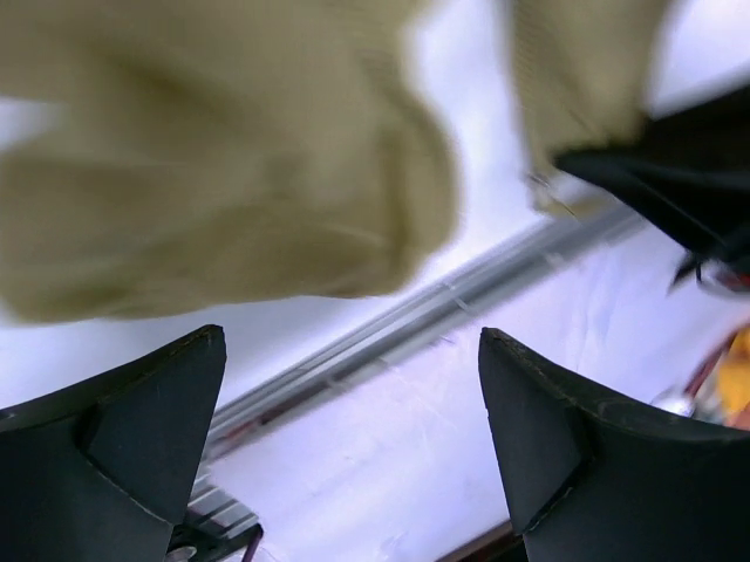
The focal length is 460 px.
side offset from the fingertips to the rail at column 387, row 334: right 1.7 cm
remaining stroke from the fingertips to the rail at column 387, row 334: 6.2 cm
